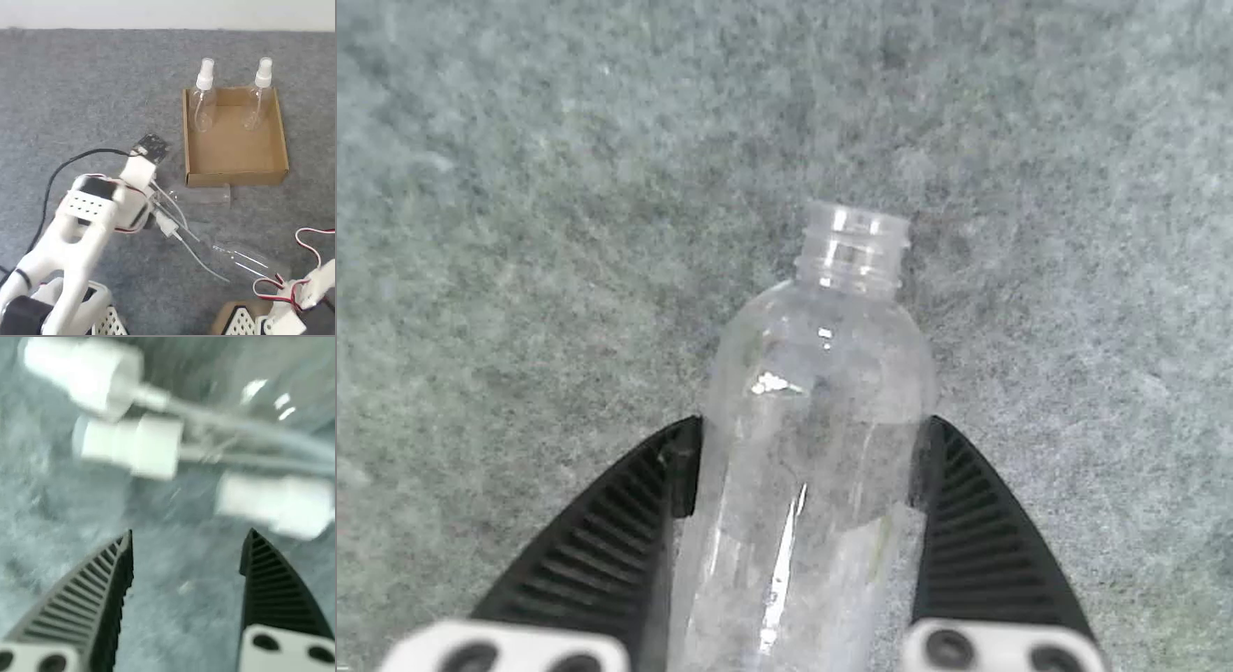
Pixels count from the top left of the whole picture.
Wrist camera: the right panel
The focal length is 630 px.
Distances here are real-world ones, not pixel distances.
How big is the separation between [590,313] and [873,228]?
62 millimetres

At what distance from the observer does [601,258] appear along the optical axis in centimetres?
13.1

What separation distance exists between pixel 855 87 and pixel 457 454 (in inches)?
4.48

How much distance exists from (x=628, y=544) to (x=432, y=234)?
0.074 metres

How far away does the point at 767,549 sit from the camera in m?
0.138

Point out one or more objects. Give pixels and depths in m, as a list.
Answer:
- uncapped bottle [820, 378]: 0.132 m

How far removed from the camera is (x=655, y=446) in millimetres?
118

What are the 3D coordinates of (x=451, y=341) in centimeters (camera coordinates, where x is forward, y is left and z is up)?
(13.1, 6.7, -0.2)

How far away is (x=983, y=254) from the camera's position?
0.467 feet

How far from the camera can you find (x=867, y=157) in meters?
0.133

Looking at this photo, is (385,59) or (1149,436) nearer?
(385,59)

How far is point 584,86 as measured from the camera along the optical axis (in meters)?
0.123

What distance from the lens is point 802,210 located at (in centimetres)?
13.4

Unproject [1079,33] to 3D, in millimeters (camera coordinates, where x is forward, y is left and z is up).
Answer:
(133, -63, 63)

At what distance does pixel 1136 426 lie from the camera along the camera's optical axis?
15.9 cm
